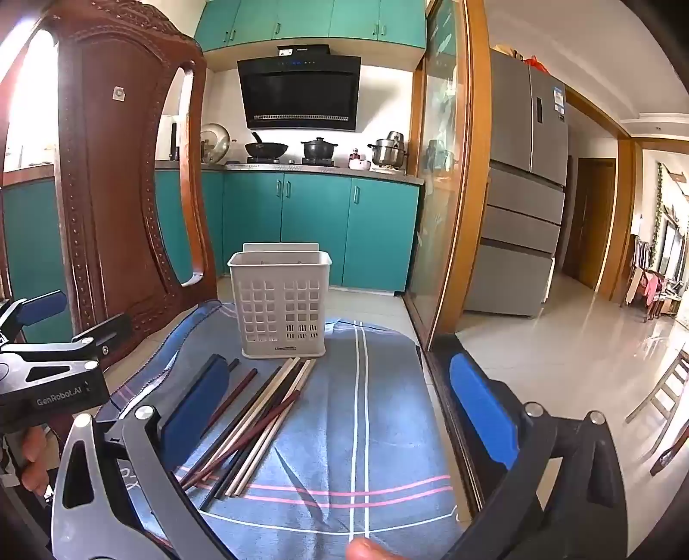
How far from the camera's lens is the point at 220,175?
4.794 ft

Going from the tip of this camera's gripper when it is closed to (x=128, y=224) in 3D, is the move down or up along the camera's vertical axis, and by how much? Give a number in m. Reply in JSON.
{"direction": "up", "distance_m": 0.110}

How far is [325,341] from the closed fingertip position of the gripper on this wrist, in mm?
323

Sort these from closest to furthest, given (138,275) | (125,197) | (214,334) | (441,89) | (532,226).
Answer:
(125,197) < (138,275) < (214,334) < (441,89) < (532,226)

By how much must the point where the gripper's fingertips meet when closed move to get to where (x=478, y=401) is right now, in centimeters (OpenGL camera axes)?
(5.0, -0.9, 4.7)

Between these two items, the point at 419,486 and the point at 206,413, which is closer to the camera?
the point at 206,413

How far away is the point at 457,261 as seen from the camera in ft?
3.90

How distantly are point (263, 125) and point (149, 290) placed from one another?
196.9 centimetres

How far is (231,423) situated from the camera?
0.25 m

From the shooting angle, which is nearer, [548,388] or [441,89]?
[548,388]

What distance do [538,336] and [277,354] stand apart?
5.609ft

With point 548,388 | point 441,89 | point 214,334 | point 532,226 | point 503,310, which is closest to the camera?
point 214,334

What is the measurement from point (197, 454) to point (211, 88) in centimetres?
258.1

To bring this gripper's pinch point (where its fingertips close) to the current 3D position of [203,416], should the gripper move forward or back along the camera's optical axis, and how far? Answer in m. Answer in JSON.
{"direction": "back", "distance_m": 0.050}

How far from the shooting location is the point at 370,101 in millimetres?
1748

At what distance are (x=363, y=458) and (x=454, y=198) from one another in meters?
1.00

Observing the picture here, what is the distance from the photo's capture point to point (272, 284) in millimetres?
352

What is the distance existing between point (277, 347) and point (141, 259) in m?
0.24

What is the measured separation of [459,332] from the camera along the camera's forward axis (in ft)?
4.47

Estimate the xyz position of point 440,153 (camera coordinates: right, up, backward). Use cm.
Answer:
(52.5, 67.1, -122.9)

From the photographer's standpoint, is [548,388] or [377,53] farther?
[377,53]

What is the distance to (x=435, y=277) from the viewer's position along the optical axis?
3.853 ft

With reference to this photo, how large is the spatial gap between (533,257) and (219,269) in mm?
2095

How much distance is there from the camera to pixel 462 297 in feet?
4.12

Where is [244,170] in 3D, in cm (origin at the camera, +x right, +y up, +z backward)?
(-61.7, 69.2, -150.7)

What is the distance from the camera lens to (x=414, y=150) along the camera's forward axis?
5.716 feet

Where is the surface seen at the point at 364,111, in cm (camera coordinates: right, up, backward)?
(17.7, 132.1, -177.8)
